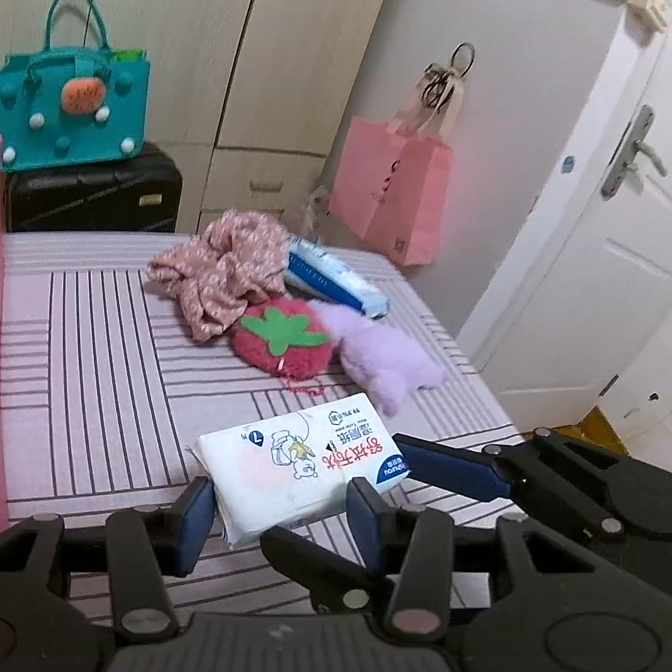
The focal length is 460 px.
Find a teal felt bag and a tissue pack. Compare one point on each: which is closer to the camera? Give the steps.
Teal felt bag: pixel (61, 106), depth ~ 62.5 cm
Tissue pack: pixel (288, 468), depth ~ 16.8 cm
Compare the depths: 16.8 < 62.5
Closer to the camera: tissue pack
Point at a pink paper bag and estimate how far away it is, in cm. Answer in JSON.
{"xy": [394, 171], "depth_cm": 90.3}
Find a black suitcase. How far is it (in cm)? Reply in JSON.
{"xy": [134, 193], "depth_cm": 81.2}
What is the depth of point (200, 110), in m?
0.947
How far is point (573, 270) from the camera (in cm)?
83.8
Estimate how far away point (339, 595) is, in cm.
12.6
